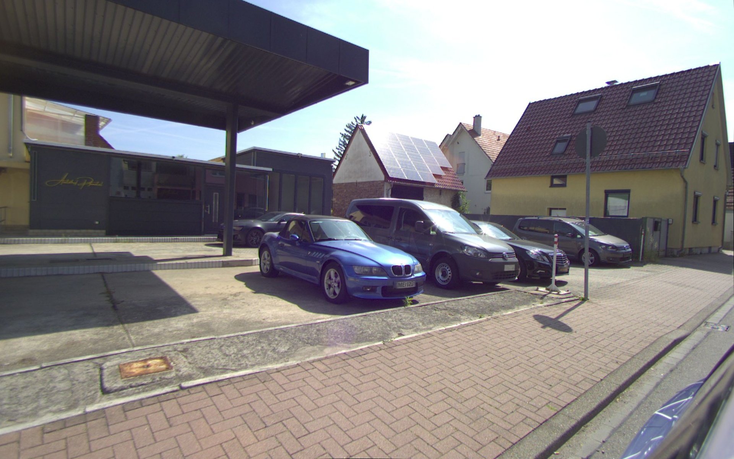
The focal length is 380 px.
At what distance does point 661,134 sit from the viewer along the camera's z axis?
17.6 meters

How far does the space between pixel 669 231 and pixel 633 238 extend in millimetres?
3003

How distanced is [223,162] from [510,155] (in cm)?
1627

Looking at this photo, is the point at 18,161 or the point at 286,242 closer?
the point at 286,242

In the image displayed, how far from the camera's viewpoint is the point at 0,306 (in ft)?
15.5

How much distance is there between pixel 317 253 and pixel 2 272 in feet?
18.4

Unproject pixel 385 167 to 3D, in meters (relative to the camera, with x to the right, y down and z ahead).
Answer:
(1.55, -3.69, 25.41)

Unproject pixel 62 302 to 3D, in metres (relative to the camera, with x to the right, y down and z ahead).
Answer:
(-3.98, 0.99, 5.04)

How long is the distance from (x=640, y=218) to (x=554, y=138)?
857 cm

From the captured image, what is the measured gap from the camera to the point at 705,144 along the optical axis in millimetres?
18221

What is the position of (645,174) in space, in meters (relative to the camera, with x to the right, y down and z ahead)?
(12.62, -2.16, 16.90)

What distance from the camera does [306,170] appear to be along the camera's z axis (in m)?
19.7

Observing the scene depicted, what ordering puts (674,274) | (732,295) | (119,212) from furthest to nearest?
(119,212) → (674,274) → (732,295)

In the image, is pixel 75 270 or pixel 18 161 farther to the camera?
pixel 18 161

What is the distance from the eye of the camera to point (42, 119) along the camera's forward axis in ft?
59.7

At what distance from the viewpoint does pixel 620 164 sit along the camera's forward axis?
17.9 m

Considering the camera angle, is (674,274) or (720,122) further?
(720,122)

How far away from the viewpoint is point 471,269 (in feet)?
21.8

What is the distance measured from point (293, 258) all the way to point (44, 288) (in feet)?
12.2

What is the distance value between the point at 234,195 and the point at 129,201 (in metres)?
4.98

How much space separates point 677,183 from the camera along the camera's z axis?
52.5 ft

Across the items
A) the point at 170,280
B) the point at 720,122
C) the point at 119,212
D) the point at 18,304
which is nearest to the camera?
the point at 18,304

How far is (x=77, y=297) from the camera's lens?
5278mm
